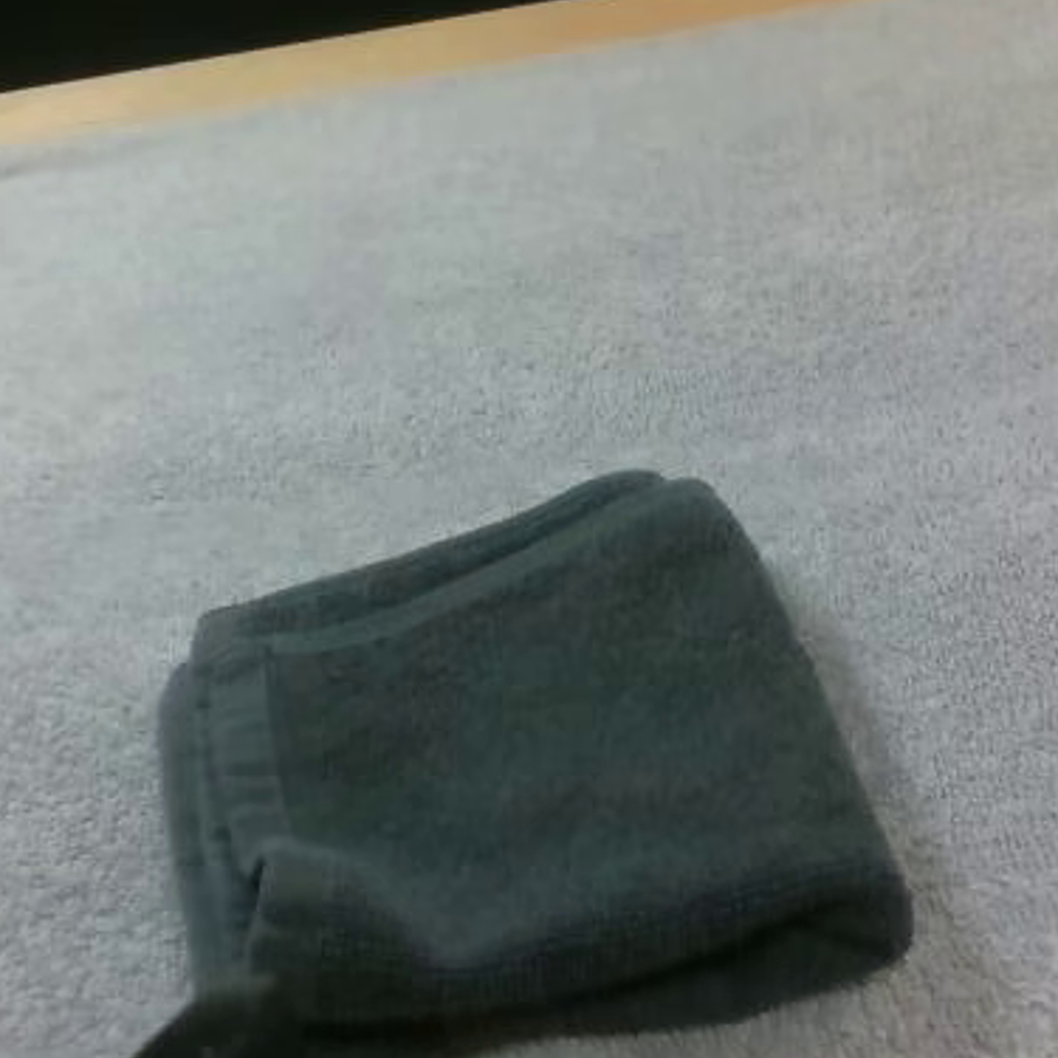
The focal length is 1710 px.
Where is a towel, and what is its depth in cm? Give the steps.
Location: (514, 780)
Opposite edges: (186, 915), (821, 696)
Size in pixels = √((821 - 186)² + (915 - 696)²) = 672 px
True size ≈ 15.5 cm
Depth = focal length × true size / size in pixels = 1710 × 15.5 / 672 = 39.4 cm
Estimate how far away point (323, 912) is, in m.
0.364
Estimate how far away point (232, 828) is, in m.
0.389
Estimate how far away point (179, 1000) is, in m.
0.389
